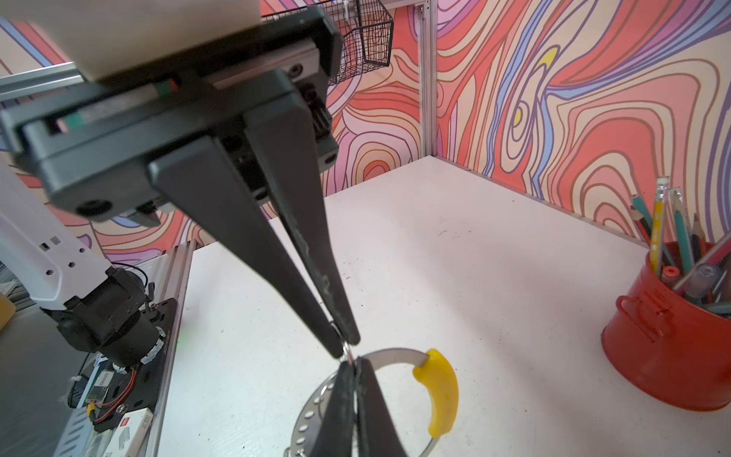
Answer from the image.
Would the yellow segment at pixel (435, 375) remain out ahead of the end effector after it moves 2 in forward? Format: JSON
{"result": false}
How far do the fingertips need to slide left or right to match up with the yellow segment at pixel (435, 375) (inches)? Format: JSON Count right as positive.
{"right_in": 1.8}
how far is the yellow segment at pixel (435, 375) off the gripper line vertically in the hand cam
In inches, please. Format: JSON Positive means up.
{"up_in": -1.4}
